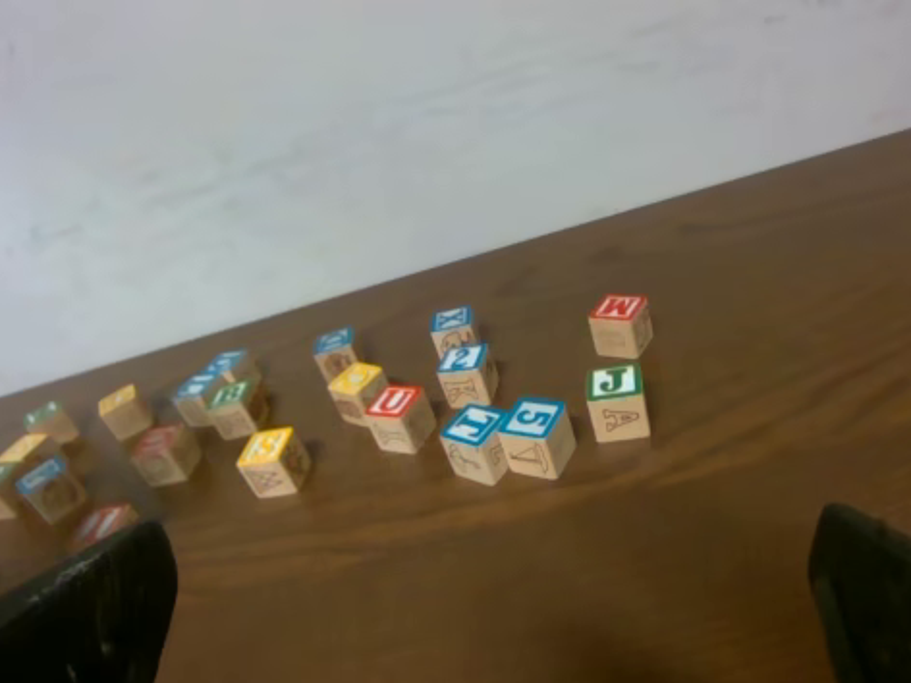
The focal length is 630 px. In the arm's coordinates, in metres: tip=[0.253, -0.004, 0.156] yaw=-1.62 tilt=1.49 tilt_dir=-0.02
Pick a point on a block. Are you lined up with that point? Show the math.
Block: at (535, 433)
Where the gripper would land if lowered vertically: below the image
Error right in the image: about -0.012 m
Error up in the image: about 0.197 m
Image right, in the arm's axes = (cos(yaw), sin(yaw)) = (cos(-1.62), sin(-1.62)) = (-0.049, -0.999)
Image up, in the arm's axes = (-sin(yaw), cos(yaw)) = (0.999, -0.049)
Move = error right * image right + error up * image up = -0.012 * (-0.049, -0.999) + 0.197 * (0.999, -0.049) = (0.197, 0.002) m
New position = tip + move = (0.253, -0.004) + (0.197, 0.002) = (0.450, -0.002) m
Distance to move = sqrt(0.197^2 + 0.002^2) = 0.197 m
Lined up (within 0.02 m)? 0.197 >= 0.02, so no
